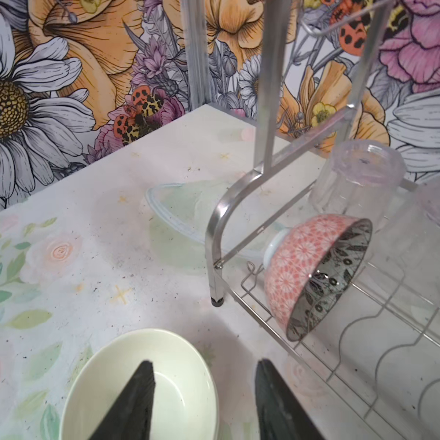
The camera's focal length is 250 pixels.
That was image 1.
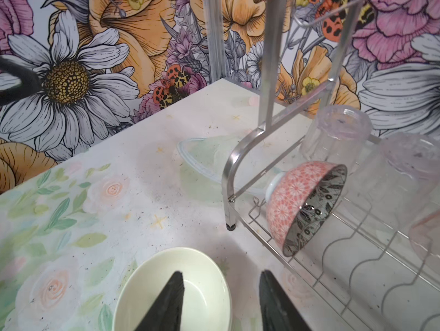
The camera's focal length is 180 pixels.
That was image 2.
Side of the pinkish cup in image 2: right.
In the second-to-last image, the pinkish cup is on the right.
